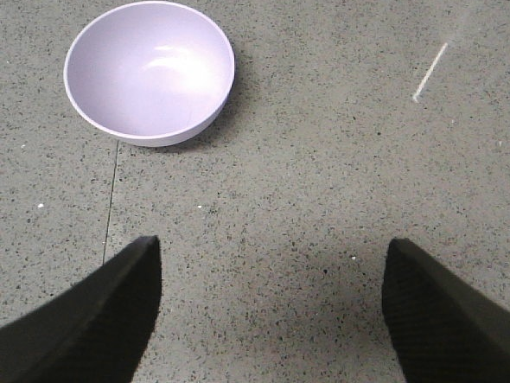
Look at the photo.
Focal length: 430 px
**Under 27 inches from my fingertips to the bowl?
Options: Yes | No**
Yes

